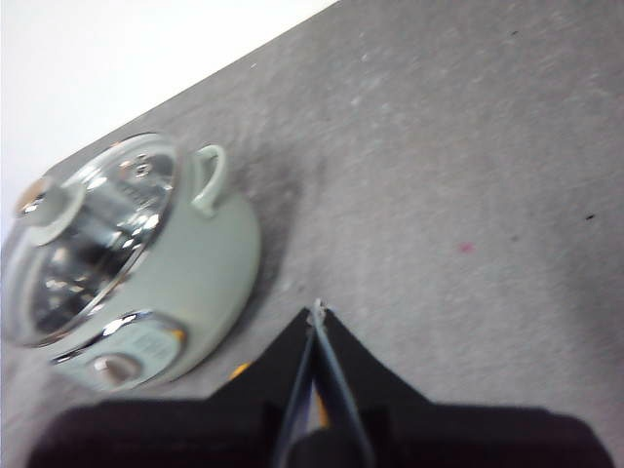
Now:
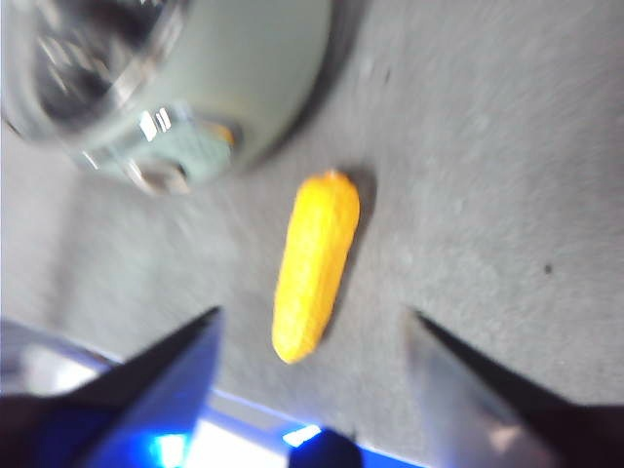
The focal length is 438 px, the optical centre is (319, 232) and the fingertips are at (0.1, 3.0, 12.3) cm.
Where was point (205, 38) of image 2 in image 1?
[163, 264]
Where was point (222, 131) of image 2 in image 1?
[175, 331]
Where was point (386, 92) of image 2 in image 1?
[301, 300]
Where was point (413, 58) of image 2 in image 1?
[318, 276]
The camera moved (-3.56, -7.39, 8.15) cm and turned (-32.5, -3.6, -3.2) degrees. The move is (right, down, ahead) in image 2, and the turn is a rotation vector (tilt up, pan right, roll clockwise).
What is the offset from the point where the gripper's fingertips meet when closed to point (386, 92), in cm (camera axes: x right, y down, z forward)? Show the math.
Same point in image 1: (301, 300)
Lens distortion: small
Corrected for the turn = (301, 300) rotated by (32.5, 3.6, 3.2) degrees = (332, 40)
Disparity in x = 332 - 386 = -54 px
Pixels from centre = 332 - 319 = 13 px
Depth = (focal length * move right - pixels from centre * move ahead) / disparity = (438 * (-3.56) - 13 * 8.15) / (-54) = (-1559.28 - 105.95) / (-54) = -1665.23 / (-54) = 30.8 cm
Right of the camera = (x - centre x) * depth / focal length = (386 - 319) * 30.8 / 438 = 4.7 cm
Down from the camera = (y - centre y) * depth / focal length = (92 - 232) * 30.8 / 438 = -9.8 cm
From the fingertips = (right, down, depth) - fingertips = (4.7, -9.8, 30.8) - (0.1, 3.0, 12.3) = (4.6, -12.8, 18.5) cm
Between the fingers? no
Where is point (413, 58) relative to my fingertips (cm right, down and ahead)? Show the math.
Same point in image 1: (318, 276)
Lens distortion: small
Corrected for the turn = (318, 276) rotated by (32.5, 3.6, 3.2) degrees = (353, 12)
Disparity in x = 353 - 413 = -60 px
Pixels from centre = 353 - 319 = 34 px
Depth = (focal length * move right - pixels from centre * move ahead) / disparity = (438 * (-3.56) - 34 * 8.15) / (-60) = (-1559.28 - 277.1) / (-60) = -1836.38 / (-60) = 30.6 cm
Right of the camera = (x - centre x) * depth / focal length = (413 - 319) * 30.6 / 438 = 6.6 cm
Down from the camera = (y - centre y) * depth / focal length = (58 - 232) * 30.6 / 438 = -12.2 cm
From the fingertips = (right, down, depth) - fingertips = (6.6, -12.2, 30.6) - (0.1, 3.0, 12.3) = (6.5, -15.2, 18.3) cm
Between the fingers? no
